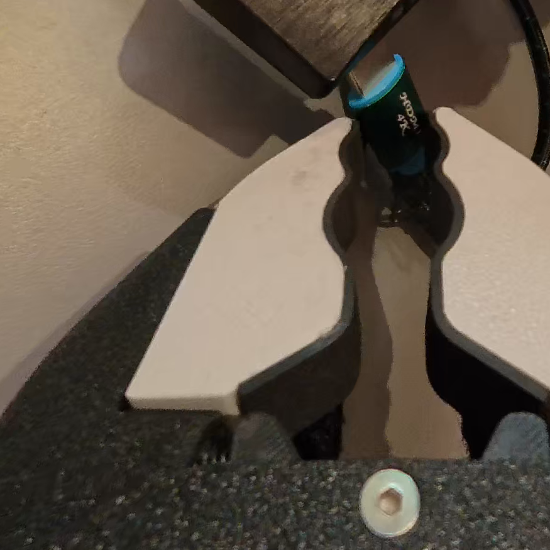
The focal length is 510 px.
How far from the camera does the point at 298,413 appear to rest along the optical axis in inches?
3.09

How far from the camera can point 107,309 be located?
0.085 metres

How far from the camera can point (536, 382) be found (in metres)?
0.064

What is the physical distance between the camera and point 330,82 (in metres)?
0.105
